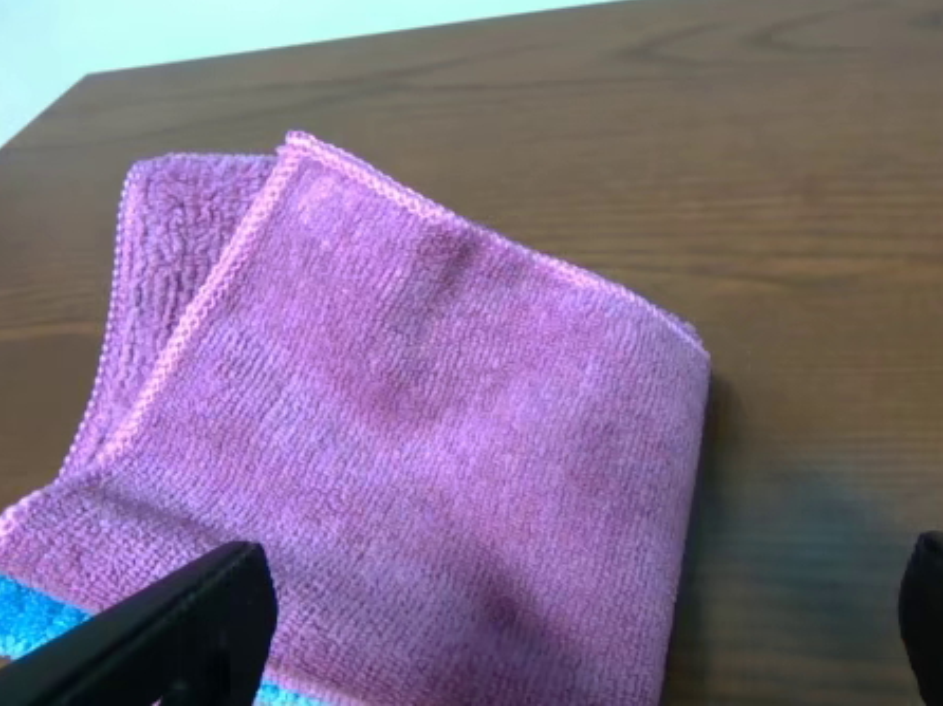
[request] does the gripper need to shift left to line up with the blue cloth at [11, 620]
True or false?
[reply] True
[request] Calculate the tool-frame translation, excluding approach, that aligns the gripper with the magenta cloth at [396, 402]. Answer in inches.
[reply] Left by 1.7 in / down by 0.8 in
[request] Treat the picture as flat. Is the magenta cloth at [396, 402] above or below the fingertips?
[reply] Above
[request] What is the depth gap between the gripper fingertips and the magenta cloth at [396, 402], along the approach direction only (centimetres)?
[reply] ~7.6 cm
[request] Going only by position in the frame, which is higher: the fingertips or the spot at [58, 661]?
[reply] The fingertips
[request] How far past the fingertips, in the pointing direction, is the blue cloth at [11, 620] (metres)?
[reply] ~0.048 m
